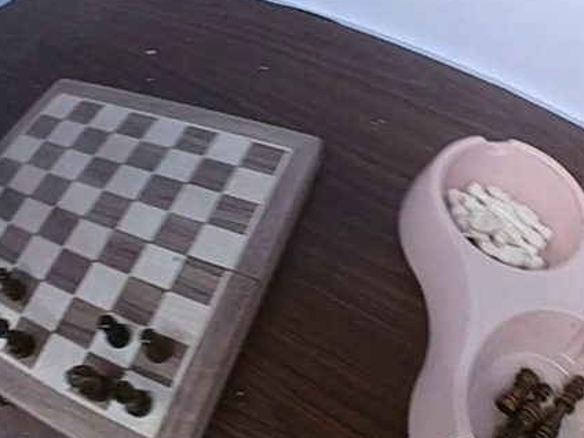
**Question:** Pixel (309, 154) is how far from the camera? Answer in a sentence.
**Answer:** Pixel (309, 154) appears at a camera distance of 37.6 centimeters.

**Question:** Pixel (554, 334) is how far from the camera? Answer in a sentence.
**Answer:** Pixel (554, 334) appears at a camera distance of 27.4 centimeters.

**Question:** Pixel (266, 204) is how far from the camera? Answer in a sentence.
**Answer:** Pixel (266, 204) appears at a camera distance of 34.4 centimeters.

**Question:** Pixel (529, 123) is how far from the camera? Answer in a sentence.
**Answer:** Pixel (529, 123) appears at a camera distance of 45.2 centimeters.

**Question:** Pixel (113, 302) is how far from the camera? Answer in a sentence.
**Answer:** Pixel (113, 302) appears at a camera distance of 29.2 centimeters.

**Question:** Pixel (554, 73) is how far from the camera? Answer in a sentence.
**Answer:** Pixel (554, 73) appears at a camera distance of 46.6 centimeters.

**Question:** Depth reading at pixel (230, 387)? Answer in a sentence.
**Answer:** From where the picture was taken, pixel (230, 387) is about 28.7 centimeters away.

